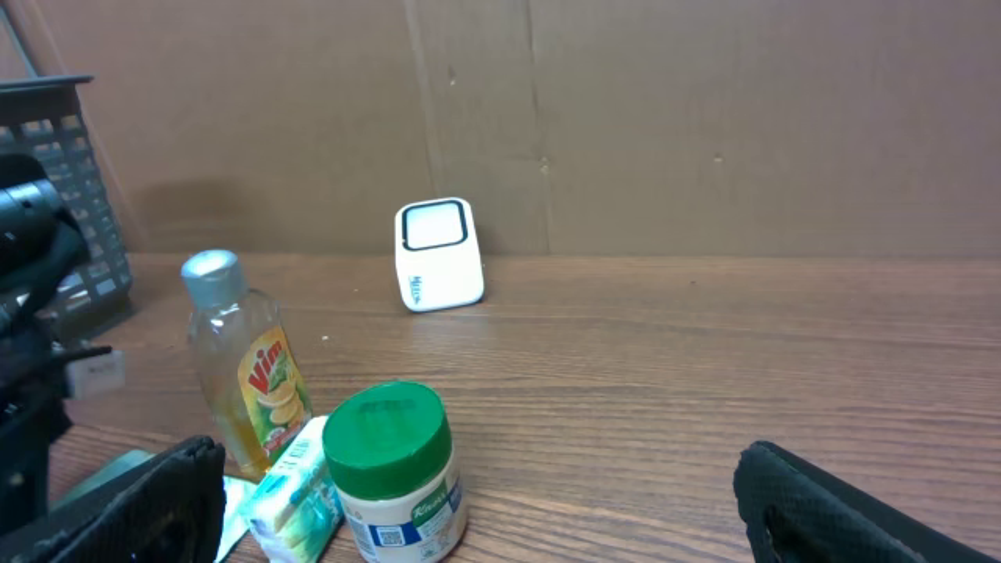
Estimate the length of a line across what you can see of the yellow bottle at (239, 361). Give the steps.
Actual size ≈ 5.8 cm
Edges: (199, 375), (288, 345)
Apparent size = √((288 − 199)² + (375 − 345)²) = 94 px
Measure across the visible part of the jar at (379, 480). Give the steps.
Actual size ≈ 6.2 cm
Edges: (336, 491), (456, 461)
Apparent size = √((456 − 336)² + (491 − 461)²) = 124 px
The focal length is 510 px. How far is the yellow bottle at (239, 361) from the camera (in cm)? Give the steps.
Depth = focal length × actual size ÷ apparent size = 510 × 5.8 ÷ 94 = 31.5 cm
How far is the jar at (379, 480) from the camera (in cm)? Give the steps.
Depth = focal length × actual size ÷ apparent size = 510 × 6.2 ÷ 124 = 25.5 cm
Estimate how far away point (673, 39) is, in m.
0.510
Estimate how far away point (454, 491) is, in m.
0.279
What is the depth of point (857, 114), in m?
0.489
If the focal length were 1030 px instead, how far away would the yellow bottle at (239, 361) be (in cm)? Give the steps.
Depth = focal length × actual size ÷ apparent size = 1030 × 5.8 ÷ 94 = 63.6 cm
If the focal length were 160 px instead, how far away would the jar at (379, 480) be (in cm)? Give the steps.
Depth = focal length × actual size ÷ apparent size = 160 × 6.2 ÷ 124 = 8.0 cm
